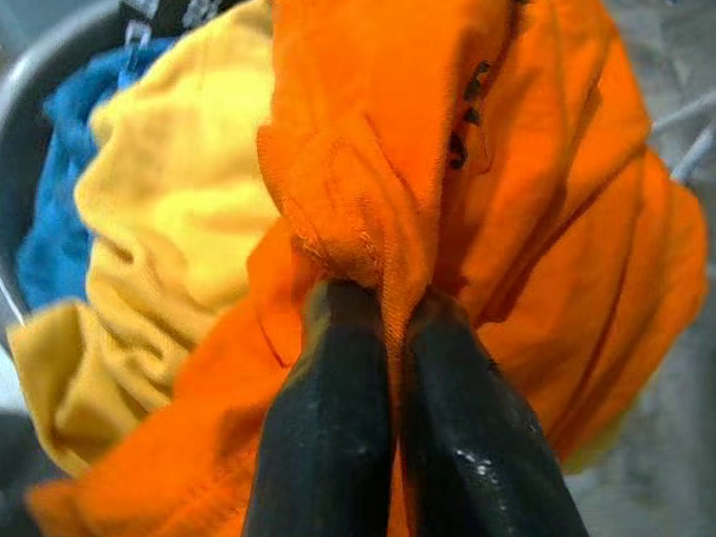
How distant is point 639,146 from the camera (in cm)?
18.8

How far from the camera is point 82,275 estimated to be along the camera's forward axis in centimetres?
22.1

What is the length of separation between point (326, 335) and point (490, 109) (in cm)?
9.5

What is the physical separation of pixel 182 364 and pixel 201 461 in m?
0.06

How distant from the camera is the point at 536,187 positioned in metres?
0.13

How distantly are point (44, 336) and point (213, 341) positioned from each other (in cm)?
8.6

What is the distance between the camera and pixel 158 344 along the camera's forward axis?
162 mm

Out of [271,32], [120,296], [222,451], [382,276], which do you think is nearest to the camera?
[382,276]

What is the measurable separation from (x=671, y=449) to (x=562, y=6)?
3.153 feet

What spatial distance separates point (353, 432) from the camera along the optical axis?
0.191ft

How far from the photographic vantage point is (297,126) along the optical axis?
0.15m

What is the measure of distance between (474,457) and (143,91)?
20.4 centimetres

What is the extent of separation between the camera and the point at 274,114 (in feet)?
0.59

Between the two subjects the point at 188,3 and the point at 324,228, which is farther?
the point at 188,3

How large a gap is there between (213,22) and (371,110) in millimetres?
153

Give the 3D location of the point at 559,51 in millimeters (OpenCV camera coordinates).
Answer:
(65, -70, 161)

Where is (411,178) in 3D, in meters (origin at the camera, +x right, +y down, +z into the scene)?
(0.010, -0.017, 0.094)

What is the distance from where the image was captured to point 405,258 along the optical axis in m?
0.08

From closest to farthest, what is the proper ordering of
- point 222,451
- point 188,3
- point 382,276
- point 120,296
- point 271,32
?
1. point 382,276
2. point 222,451
3. point 120,296
4. point 271,32
5. point 188,3

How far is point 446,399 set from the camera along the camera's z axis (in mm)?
64

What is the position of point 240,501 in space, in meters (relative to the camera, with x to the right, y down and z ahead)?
(-0.023, 0.045, 0.095)

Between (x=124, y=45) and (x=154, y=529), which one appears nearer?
(x=154, y=529)
